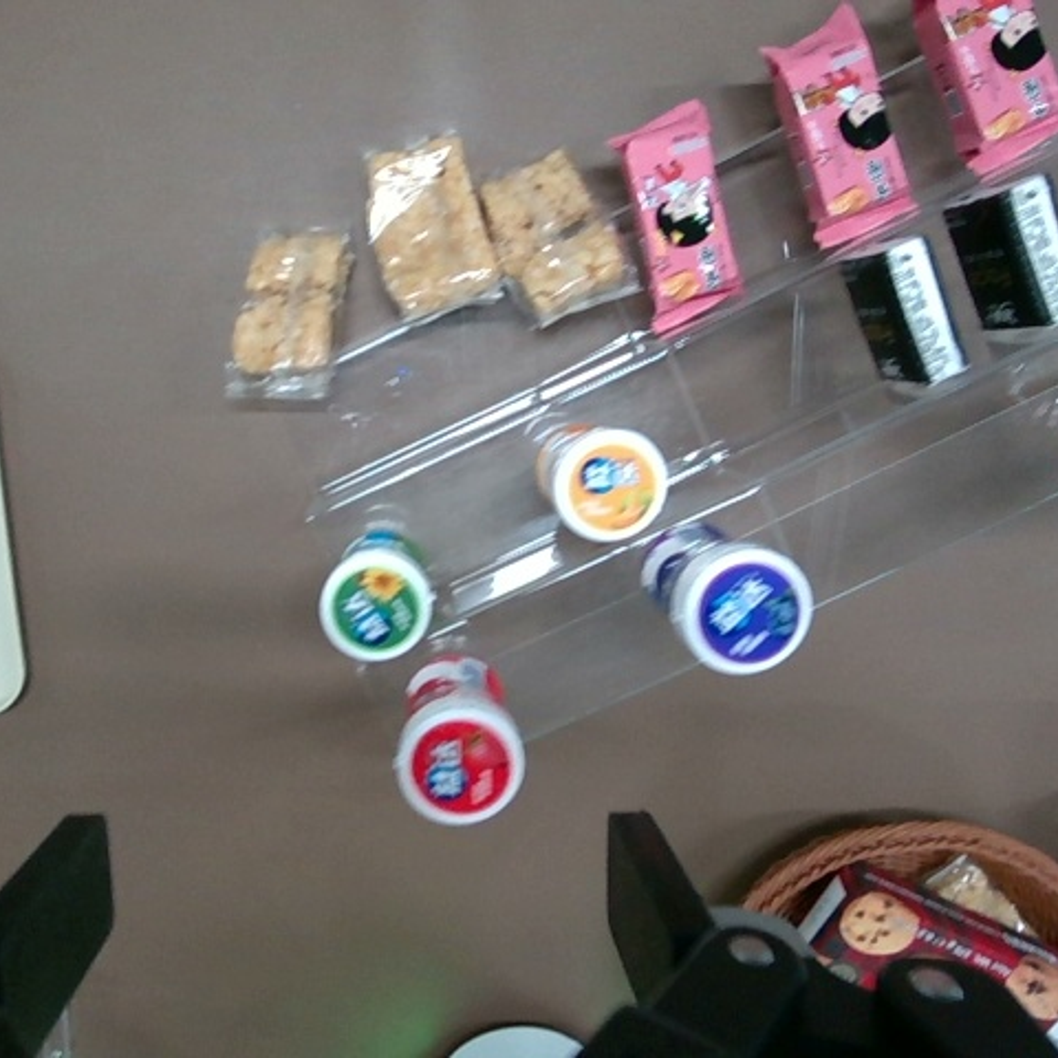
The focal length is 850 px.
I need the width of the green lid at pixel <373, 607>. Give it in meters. 0.060 meters.
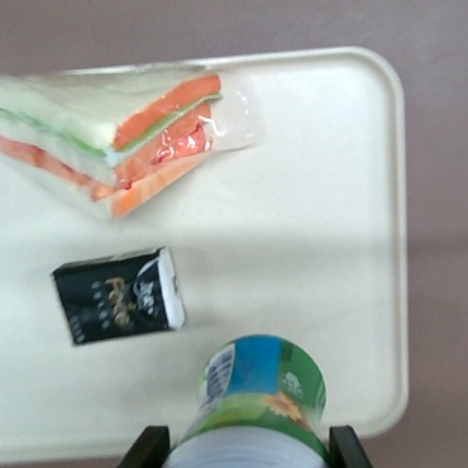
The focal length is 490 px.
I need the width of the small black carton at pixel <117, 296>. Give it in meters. 0.053 meters.
